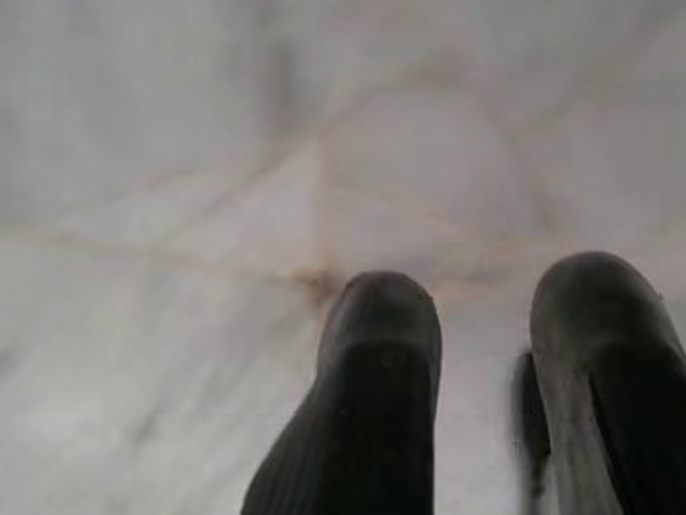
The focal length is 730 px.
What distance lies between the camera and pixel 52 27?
2.743ft

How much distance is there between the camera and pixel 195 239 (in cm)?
69.6

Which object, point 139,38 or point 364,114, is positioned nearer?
point 364,114

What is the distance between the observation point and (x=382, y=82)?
0.664m

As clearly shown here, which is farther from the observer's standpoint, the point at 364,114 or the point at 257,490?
the point at 364,114

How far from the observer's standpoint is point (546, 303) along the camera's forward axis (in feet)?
0.306

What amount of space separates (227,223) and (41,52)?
0.322m

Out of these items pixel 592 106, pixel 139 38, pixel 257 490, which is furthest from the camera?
pixel 139 38

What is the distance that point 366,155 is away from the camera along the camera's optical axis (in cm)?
66.4

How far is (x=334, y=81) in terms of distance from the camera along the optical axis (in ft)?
2.211

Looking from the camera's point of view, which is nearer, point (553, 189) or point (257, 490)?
point (257, 490)

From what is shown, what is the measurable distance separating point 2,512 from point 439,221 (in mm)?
500

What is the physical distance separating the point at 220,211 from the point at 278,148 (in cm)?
8.0

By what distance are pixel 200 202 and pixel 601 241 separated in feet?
1.217

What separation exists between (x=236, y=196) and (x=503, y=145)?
251 mm

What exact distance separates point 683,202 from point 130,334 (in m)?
0.521

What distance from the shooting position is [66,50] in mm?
815

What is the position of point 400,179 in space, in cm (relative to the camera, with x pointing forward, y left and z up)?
(65.7, -5.2, 7.0)

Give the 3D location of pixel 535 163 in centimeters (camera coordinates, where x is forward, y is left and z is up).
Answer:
(63.5, -17.2, 8.4)

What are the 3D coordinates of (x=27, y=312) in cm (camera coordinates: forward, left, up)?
(72.8, 29.8, -5.4)

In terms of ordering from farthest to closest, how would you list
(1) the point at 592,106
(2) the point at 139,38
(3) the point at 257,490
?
(2) the point at 139,38, (1) the point at 592,106, (3) the point at 257,490

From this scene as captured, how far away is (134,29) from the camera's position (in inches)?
30.62

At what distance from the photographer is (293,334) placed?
0.673 m
